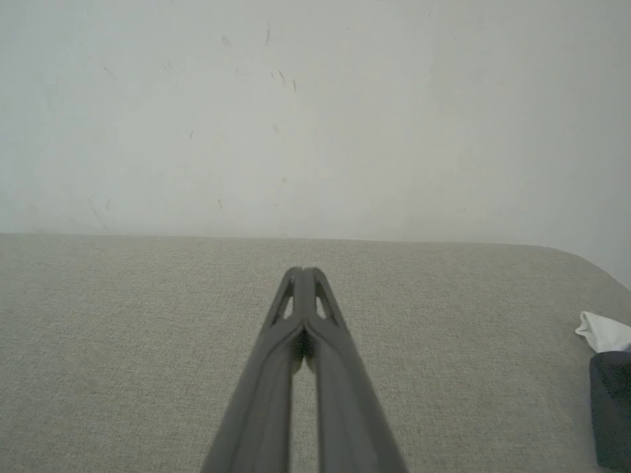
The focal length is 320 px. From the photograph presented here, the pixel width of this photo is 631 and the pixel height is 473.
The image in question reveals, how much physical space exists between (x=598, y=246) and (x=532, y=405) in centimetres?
51.1

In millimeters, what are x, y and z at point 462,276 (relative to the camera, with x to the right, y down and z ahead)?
(158, 43, 352)

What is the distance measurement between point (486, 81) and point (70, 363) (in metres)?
0.591

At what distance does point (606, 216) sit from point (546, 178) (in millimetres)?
135

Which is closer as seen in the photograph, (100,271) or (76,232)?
(100,271)

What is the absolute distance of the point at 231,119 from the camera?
51.9 cm

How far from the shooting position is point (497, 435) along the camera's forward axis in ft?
0.659

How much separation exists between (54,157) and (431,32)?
0.676 m

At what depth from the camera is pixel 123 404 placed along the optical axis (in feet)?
0.708

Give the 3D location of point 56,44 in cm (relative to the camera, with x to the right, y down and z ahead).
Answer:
(-40.9, -30.4, 47.8)

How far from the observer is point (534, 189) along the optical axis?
536mm

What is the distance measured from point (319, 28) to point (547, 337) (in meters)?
0.457

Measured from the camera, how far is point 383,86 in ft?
1.572

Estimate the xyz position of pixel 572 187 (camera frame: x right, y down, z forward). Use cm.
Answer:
(42.0, -8.0, 52.9)

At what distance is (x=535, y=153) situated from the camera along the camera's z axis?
1.668 feet

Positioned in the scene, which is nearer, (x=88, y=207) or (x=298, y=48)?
(x=298, y=48)

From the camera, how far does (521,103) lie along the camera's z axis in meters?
0.476

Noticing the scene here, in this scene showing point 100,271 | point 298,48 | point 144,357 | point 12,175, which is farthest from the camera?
point 12,175

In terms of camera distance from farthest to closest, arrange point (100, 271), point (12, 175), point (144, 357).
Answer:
point (12, 175) > point (100, 271) > point (144, 357)

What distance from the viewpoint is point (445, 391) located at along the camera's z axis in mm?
228

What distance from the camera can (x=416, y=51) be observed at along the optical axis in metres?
0.453

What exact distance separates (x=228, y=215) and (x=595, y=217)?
645 millimetres

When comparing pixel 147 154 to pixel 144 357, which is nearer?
pixel 144 357
